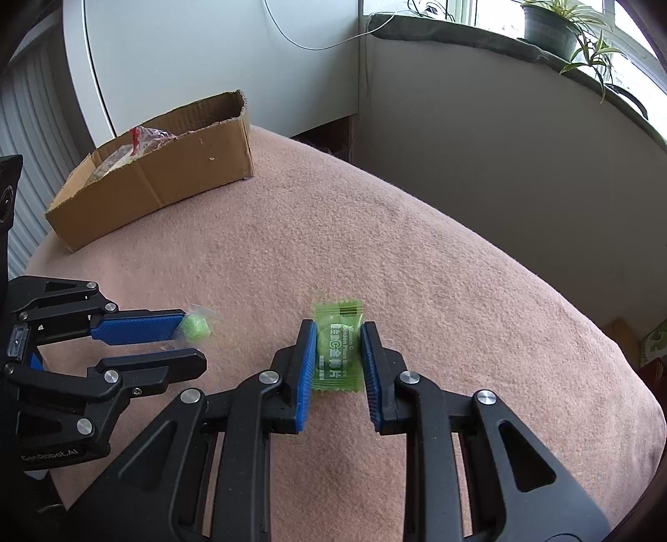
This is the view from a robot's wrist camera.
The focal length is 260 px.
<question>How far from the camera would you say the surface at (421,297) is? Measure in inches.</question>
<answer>5.8 in.</answer>
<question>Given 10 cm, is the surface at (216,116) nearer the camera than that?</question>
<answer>No.</answer>
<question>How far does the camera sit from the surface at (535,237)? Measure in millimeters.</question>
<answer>483 mm.</answer>
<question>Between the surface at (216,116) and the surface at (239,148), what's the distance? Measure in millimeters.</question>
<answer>164 mm.</answer>
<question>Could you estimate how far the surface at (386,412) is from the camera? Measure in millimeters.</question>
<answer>68 mm.</answer>
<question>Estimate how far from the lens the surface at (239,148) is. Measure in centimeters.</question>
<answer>20.4 cm.</answer>
